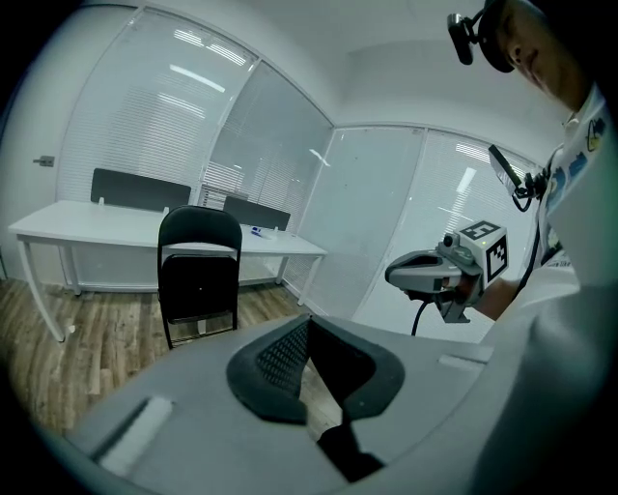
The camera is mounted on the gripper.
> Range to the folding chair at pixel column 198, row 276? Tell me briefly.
65.4 centimeters or so.
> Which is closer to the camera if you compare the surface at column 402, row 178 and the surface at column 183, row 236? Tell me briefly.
Should be the surface at column 183, row 236.
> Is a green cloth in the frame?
No
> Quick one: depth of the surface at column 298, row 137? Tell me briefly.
About 143.5 centimeters.
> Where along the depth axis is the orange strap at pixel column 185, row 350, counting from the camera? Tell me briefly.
I'd need a view that shows the orange strap, and this one doesn't.
